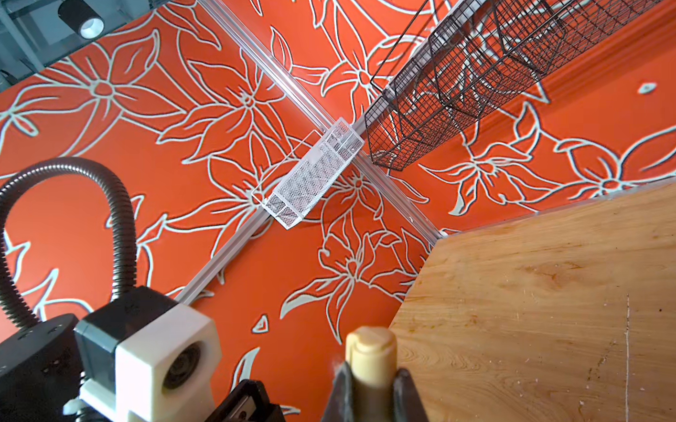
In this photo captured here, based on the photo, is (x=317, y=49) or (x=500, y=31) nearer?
(x=500, y=31)

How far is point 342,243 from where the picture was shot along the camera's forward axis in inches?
34.98

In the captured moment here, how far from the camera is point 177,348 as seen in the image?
5.40 inches

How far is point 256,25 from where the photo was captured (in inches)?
33.96

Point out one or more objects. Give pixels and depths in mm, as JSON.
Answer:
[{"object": "tan pen cap", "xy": [372, 362], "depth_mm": 83}]

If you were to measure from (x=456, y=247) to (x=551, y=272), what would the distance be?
0.318 meters

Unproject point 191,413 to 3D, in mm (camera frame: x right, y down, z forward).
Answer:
(-73, 96, 175)

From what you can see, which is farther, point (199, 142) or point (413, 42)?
point (199, 142)

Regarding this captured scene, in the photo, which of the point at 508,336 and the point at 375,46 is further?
the point at 375,46

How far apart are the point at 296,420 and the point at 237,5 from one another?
0.970 m

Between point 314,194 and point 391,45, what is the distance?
341mm

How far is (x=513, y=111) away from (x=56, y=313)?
914mm

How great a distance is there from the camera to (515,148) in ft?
1.977

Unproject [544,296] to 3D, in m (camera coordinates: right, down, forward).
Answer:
(0.333, 0.129, 0.483)

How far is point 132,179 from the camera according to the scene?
2.464ft

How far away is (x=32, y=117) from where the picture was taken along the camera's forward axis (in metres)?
0.714

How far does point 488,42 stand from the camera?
493 millimetres

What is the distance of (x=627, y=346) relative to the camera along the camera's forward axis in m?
0.340
